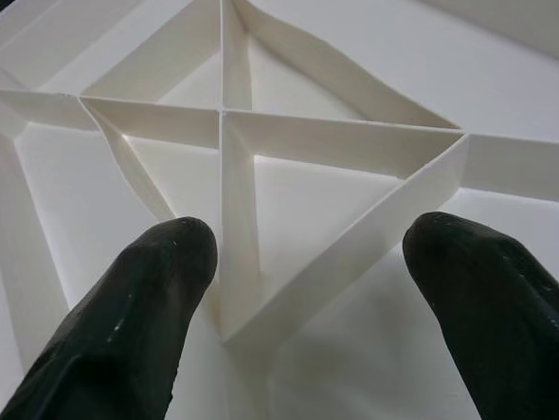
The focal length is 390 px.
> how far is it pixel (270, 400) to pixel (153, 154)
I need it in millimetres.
126
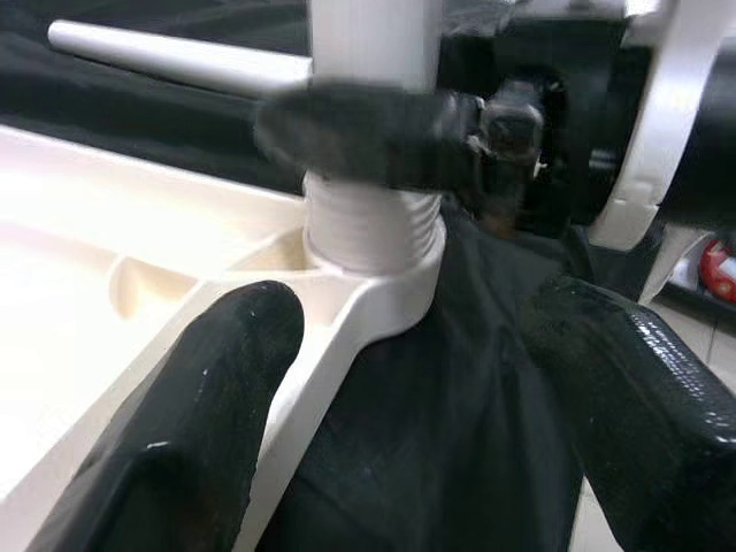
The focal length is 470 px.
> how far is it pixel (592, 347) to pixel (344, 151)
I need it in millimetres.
73
